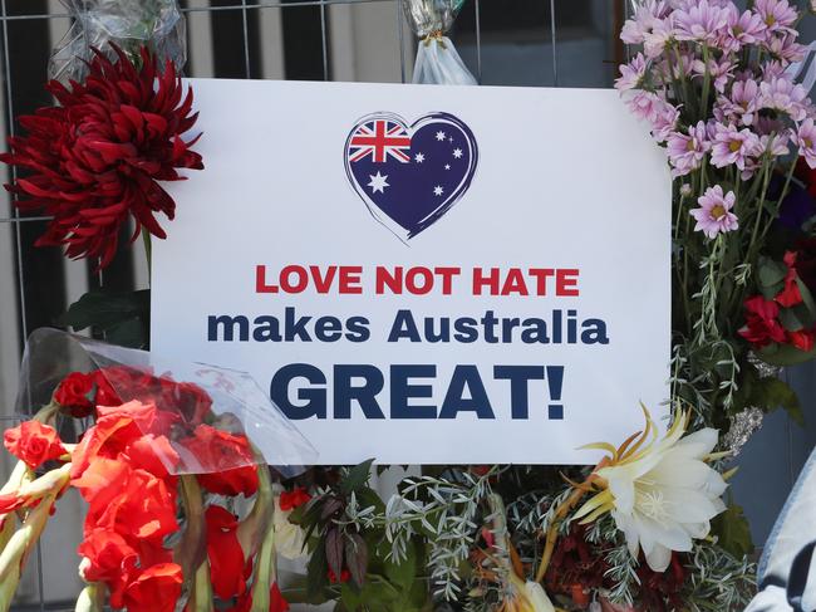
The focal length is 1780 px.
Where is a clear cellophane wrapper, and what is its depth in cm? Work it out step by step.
Position in the image: (172, 400)
Edge pixels: (26, 349), (315, 453)
Apparent size = sqrt((315 - 26)^2 + (453 - 349)^2) = 307 px
Physical size: about 23.0 cm
Depth = focal length * physical size / apparent size = 1780 * 23.0 / 307 = 133.4 cm
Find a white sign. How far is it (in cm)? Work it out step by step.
Position in the image: (427, 264)
Edge pixels: (167, 226), (668, 302)
Apparent size = sqrt((668 - 167)^2 + (302 - 226)^2) = 507 px
Physical size: about 41.6 cm
Depth = focal length * physical size / apparent size = 1780 * 41.6 / 507 = 146.1 cm
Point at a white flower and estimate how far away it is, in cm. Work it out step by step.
Position in the image: (659, 490)
Edge pixels: (629, 551), (703, 429)
Apparent size = sqrt((703 - 629)^2 + (551 - 429)^2) = 143 px
Physical size: about 11.4 cm
Depth = focal length * physical size / apparent size = 1780 * 11.4 / 143 = 141.9 cm
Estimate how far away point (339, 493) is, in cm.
145.4
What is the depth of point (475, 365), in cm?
146.1
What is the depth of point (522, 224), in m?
1.469
